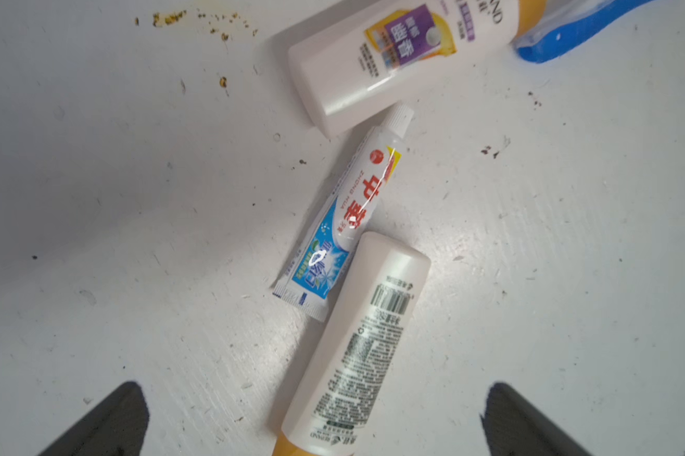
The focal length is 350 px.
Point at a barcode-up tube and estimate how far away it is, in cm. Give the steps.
Location: (353, 356)
Edge pixels: (315, 349), (385, 378)
Span in the image = √((385 - 315)² + (378 - 349)²) = 76 px
Actual span ≈ 3.5 cm
Distance from the camera = focal length · actual span / span in the image = 350 · 3.5 / 76 = 16.1 cm
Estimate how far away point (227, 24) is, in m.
0.160
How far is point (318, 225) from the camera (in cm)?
17.2
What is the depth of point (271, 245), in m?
0.176
